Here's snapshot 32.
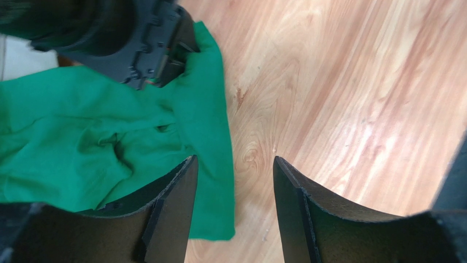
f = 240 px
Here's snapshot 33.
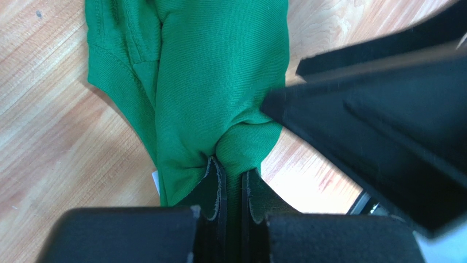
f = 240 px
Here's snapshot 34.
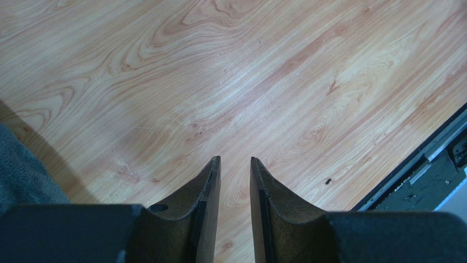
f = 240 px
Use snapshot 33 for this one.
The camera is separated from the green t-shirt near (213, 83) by twelve centimetres.
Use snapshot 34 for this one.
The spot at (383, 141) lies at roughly thirty-nine centimetres from the camera.
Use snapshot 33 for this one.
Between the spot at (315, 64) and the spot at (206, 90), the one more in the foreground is the spot at (206, 90).
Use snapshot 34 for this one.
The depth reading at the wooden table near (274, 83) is thirty centimetres.
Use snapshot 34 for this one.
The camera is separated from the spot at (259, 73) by twenty-nine centimetres.
